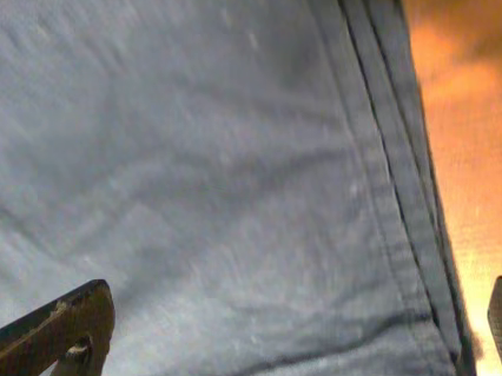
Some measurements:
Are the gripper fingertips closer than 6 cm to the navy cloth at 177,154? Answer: nope
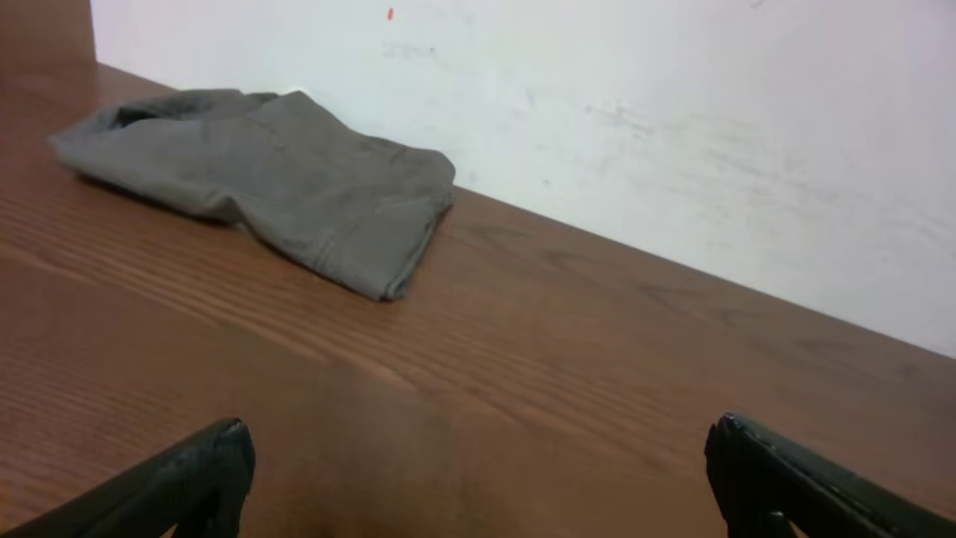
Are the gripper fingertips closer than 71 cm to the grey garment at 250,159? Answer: yep
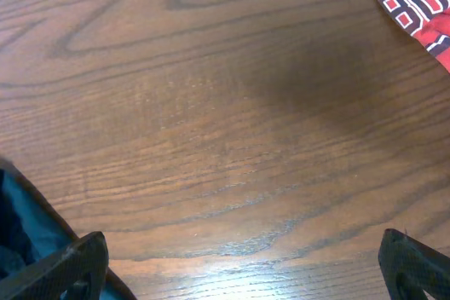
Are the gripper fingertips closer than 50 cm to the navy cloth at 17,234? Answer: yep
